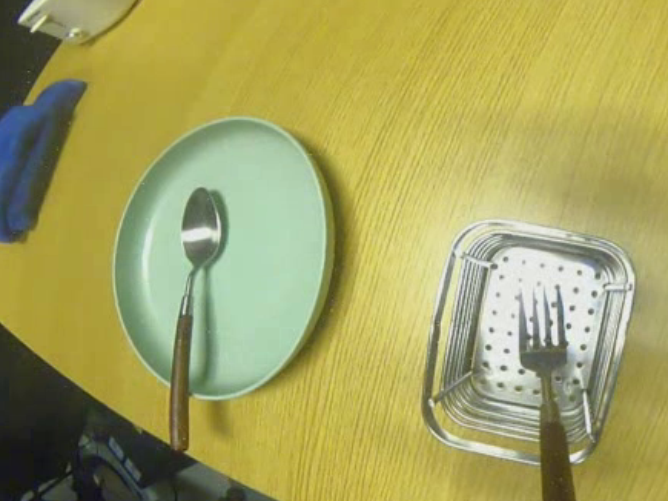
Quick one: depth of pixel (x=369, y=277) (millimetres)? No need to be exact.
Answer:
331
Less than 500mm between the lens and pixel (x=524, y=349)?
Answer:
yes
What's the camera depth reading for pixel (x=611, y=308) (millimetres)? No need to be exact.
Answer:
227
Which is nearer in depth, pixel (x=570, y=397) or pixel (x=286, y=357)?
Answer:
pixel (x=570, y=397)
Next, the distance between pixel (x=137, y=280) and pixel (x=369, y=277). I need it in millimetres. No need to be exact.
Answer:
209
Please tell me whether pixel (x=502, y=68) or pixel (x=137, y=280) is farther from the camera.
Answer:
pixel (x=137, y=280)
